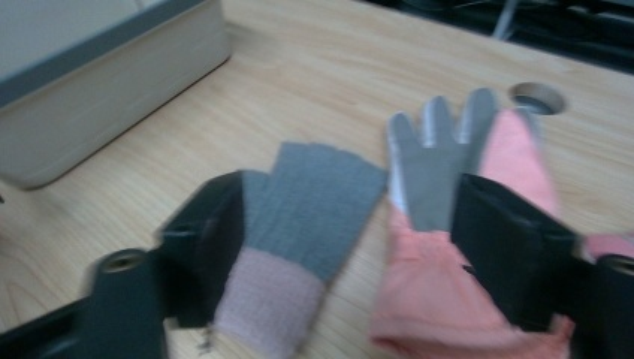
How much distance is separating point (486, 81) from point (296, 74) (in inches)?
7.72

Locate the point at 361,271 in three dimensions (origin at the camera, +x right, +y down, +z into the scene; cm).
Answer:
(2.9, 6.0, 21.2)

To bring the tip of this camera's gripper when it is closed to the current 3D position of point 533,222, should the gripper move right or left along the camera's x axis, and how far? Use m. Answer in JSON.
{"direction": "right", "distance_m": 0.038}

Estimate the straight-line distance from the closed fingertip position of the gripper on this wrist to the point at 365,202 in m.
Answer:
0.12

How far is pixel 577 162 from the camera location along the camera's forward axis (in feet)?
0.85

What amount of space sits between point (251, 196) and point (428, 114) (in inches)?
6.16

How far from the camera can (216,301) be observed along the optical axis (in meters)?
0.07

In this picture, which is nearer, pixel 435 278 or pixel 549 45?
pixel 435 278

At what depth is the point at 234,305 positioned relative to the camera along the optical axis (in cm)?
19.5

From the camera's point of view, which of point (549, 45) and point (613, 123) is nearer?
point (613, 123)

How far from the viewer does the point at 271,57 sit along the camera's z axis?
0.37m

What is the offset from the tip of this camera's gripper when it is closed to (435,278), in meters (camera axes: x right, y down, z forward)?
(0.051, 0.044, 0.051)

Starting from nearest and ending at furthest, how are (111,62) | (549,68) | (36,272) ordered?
(36,272) → (111,62) → (549,68)

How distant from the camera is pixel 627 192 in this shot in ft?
0.79

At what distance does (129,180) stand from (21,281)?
9.5cm

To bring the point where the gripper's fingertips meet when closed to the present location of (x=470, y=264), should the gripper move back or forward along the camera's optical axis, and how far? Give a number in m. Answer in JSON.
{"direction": "back", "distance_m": 0.023}

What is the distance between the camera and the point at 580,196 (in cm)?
23.9

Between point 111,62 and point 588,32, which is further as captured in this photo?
point 588,32

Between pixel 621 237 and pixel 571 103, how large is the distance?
0.14 m

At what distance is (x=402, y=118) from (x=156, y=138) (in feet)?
0.72

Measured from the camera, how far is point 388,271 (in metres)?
0.18

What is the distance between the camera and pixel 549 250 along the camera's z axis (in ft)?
0.21

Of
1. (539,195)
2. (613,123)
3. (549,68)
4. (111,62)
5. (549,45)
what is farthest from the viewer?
(549,45)

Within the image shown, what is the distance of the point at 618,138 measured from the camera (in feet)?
0.90

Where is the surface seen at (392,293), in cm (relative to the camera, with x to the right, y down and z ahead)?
(4.0, 6.0, 17.0)

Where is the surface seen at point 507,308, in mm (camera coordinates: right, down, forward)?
(44, 30, 73)

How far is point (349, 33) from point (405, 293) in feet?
1.09
